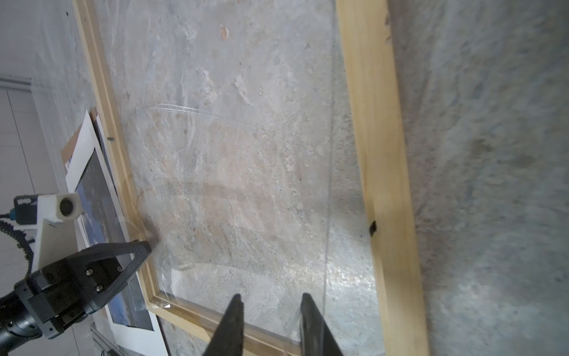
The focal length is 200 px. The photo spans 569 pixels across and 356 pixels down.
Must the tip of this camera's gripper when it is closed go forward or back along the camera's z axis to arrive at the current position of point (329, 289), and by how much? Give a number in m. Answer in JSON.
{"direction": "forward", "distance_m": 0.040}

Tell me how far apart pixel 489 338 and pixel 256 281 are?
0.466ft

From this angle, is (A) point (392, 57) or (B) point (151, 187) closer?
(A) point (392, 57)

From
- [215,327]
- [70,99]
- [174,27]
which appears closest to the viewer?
[174,27]

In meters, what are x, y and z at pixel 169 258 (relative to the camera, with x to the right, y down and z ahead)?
(-0.137, 0.081, 0.260)

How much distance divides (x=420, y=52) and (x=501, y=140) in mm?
47

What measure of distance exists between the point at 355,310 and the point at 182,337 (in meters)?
0.263

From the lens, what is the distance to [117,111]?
0.903 feet

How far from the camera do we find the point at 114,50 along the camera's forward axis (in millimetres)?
250

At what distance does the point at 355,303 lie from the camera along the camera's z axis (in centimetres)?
12.5

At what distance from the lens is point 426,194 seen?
9.6 cm

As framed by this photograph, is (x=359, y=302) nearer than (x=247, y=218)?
Yes

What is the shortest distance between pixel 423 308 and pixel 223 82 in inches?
7.43

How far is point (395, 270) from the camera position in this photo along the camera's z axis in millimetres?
100

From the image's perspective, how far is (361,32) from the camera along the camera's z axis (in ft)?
0.304

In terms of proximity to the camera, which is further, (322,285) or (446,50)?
(322,285)

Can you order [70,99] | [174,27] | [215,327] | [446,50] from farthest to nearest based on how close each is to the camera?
[70,99] > [215,327] > [174,27] > [446,50]

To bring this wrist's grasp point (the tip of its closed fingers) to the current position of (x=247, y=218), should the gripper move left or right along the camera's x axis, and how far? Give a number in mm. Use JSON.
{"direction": "left", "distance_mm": 22}

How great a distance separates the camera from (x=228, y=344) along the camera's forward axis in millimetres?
67

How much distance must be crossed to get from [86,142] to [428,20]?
49.3cm

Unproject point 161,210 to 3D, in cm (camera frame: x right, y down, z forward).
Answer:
(-14.3, 2.1, 25.1)

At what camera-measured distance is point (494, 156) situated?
0.081m

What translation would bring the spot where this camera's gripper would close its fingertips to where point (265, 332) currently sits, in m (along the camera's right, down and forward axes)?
(-0.007, 0.067, 0.084)

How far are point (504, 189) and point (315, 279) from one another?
0.105 m

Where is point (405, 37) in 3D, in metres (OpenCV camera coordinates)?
(0.059, -0.066, 0.090)

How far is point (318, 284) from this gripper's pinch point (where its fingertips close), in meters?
0.055

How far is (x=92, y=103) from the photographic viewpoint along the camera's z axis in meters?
0.323
